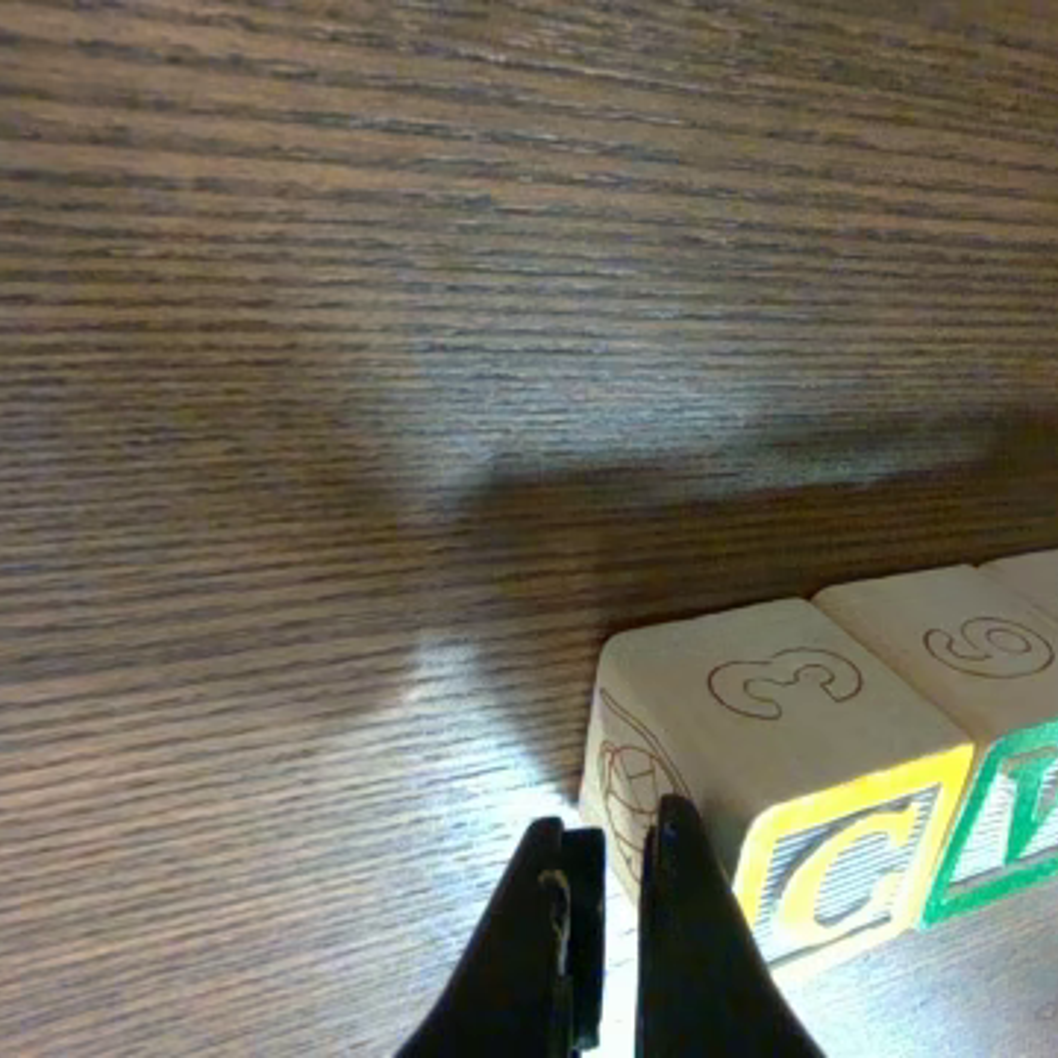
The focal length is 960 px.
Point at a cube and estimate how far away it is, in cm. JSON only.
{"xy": [756, 718], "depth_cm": 10.1}
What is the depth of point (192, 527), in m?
0.085
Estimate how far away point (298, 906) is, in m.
0.112
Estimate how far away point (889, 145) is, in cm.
9.8
